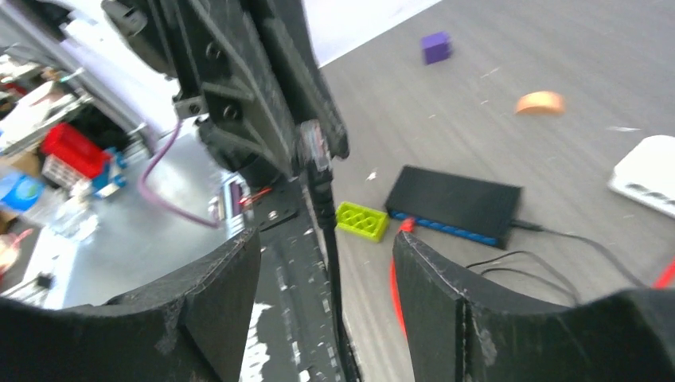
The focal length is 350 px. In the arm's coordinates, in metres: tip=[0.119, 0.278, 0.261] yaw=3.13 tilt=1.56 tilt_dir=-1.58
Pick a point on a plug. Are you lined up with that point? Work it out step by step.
Plug: at (316, 146)
Where the gripper would land if it went straight down: (326, 236)
Error right in the picture ≈ 0.013 m (measured in the arm's xy plane; from this camera angle, the point appears left of the landing spot)
Error up in the picture ≈ 0.012 m
Picture right, in the arm's axes = (cos(yaw), sin(yaw)) = (cos(3.13), sin(3.13)) = (-1.000, 0.012)
Picture up, in the arm's axes = (-sin(yaw), cos(yaw)) = (-0.012, -1.000)
Move = error right · picture right + error up · picture up = 0.013 · (-1.000, 0.012) + 0.012 · (-0.012, -1.000) = (-0.013, -0.012) m
Target = tip + move = (0.119, 0.278) + (-0.013, -0.012) = (0.106, 0.266) m
Length of the move = √((-0.013)² + (-0.012)²) = 0.018 m
Lined up (within 0.02 m)? 0.018 < 0.02, so yes
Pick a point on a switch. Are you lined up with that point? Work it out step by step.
Switch: at (454, 208)
Where the gripper would land if it went straight down: (326, 236)
Error right in the picture ≈ 0.064 m
Error up in the picture ≈ 0.148 m
Picture right, in the arm's axes = (cos(yaw), sin(yaw)) = (cos(3.13), sin(3.13)) = (-1.000, 0.012)
Picture up, in the arm's axes = (-sin(yaw), cos(yaw)) = (-0.012, -1.000)
Move = error right · picture right + error up · picture up = 0.064 · (-1.000, 0.012) + 0.148 · (-0.012, -1.000) = (-0.066, -0.147) m
Target = tip + move = (0.119, 0.278) + (-0.066, -0.147) = (0.053, 0.131) m
Length of the move = √((-0.066)² + (-0.147)²) = 0.161 m
Lined up (within 0.02 m)? 0.161 ≥ 0.02, so no
